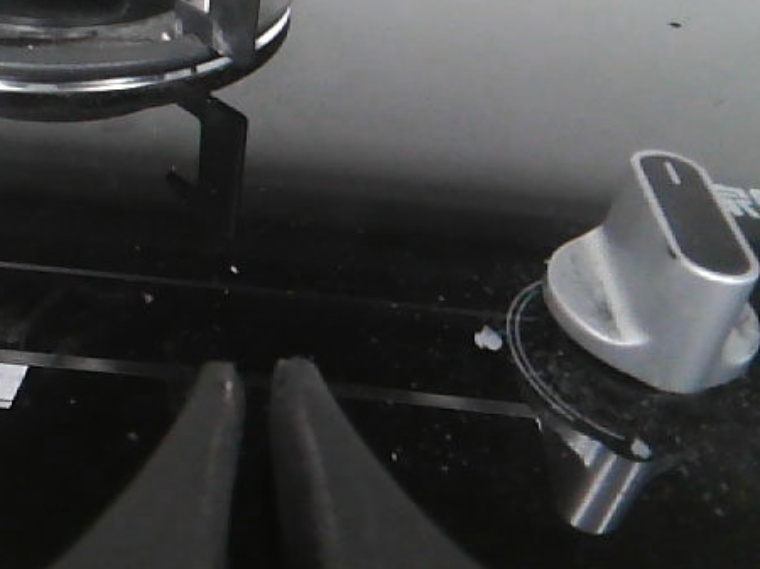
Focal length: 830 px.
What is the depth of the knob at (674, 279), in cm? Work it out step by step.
Actual size ~ 3.7 cm
Edges: (606, 364), (728, 215)
Size in pixels = sqrt((728 - 606)**2 + (364 - 215)**2) = 193 px
Distance from the camera = focal length * actual size / size in pixels = 830 * 3.7 / 193 = 15.9 cm
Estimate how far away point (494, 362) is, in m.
0.180
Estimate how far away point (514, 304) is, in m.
0.196
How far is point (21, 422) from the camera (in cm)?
16.0
